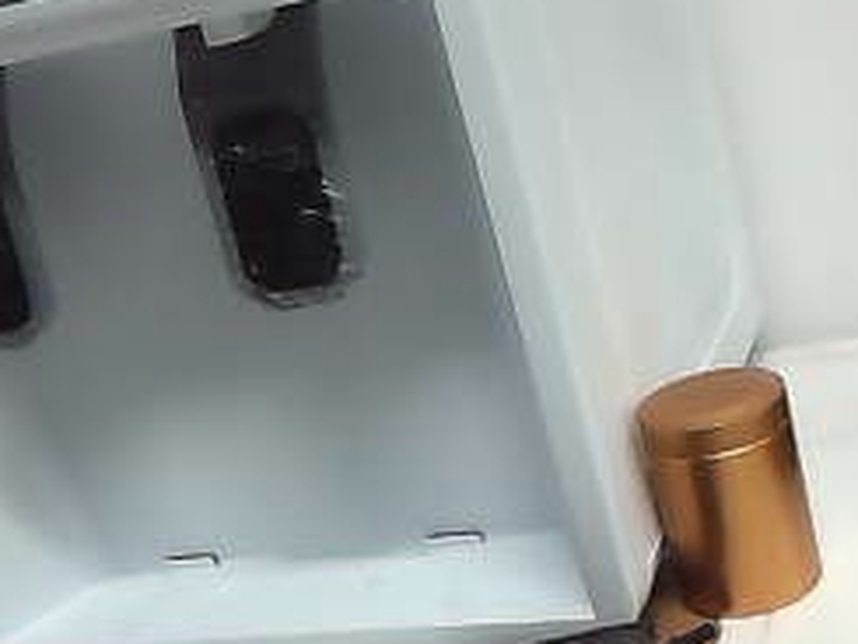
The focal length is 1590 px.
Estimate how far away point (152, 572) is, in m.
0.57
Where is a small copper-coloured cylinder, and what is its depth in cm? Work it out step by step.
Position in the image: (712, 425)
Opposite edges: (704, 372), (752, 612)
Apparent size = sqrt((752 - 704)**2 + (612 - 372)**2) = 245 px
Actual size ~ 7.4 cm
Depth = focal length * actual size / apparent size = 1590 * 7.4 / 245 = 48.0 cm
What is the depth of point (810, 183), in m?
0.65
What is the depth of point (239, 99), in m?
0.42
